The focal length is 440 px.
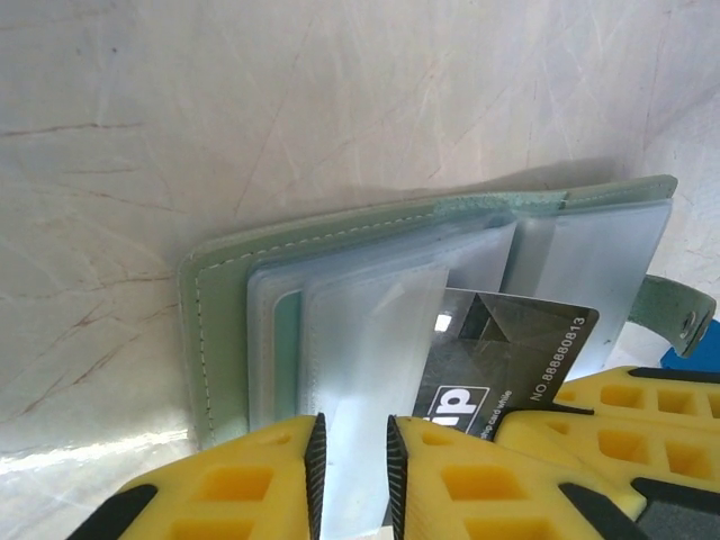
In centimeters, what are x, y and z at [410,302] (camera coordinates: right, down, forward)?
(1.2, 0.7, 9.4)

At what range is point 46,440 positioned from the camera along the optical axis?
0.264ft

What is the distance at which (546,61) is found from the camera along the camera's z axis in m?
0.104

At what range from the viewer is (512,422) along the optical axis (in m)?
0.118

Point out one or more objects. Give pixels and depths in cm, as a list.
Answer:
- sage-green folding card holder (226, 326): 8.6 cm

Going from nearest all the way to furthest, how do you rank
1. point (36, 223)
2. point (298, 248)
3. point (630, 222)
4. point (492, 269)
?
point (36, 223), point (298, 248), point (492, 269), point (630, 222)

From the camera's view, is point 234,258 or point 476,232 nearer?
point 234,258

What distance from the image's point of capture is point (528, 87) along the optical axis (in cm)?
10.4

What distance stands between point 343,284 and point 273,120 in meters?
0.032

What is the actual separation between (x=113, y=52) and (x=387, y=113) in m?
0.048

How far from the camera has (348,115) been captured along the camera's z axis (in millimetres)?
82

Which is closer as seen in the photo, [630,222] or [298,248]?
[298,248]

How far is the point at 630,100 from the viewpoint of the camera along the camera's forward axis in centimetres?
13.0

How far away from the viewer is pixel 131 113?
0.209 feet

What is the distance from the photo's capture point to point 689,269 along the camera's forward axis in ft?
0.762

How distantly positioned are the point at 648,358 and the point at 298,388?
26.5 cm

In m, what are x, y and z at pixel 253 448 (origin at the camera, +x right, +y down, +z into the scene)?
(-0.017, 0.029, 0.073)
